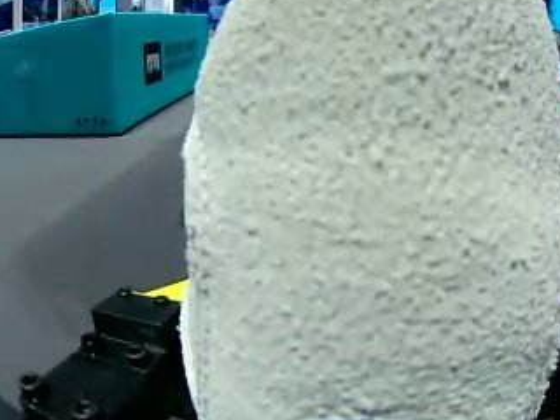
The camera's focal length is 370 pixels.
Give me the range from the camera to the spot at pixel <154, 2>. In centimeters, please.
452.7cm

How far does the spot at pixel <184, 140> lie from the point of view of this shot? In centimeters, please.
38.5cm

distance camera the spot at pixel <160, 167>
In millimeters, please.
319mm

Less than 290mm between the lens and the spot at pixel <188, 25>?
no

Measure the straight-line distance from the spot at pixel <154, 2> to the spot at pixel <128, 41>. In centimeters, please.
519.8cm

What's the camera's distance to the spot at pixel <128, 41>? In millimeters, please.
391mm

